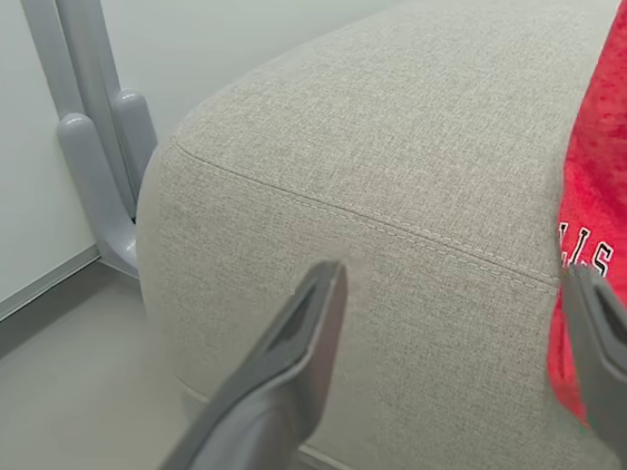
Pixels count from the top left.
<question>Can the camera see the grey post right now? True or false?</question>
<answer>True</answer>
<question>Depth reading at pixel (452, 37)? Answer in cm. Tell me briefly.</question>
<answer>I'd estimate 46.7 cm.</answer>
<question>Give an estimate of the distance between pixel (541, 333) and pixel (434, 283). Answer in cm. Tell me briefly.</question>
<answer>Roughly 6.3 cm.</answer>
